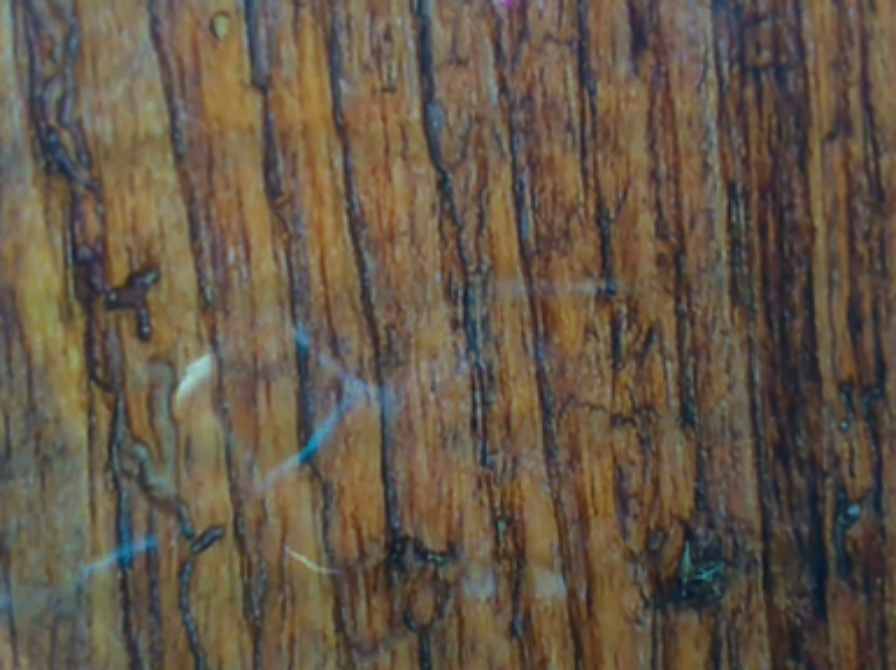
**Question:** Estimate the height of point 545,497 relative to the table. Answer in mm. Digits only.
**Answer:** 0

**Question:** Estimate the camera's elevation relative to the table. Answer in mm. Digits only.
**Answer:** 285

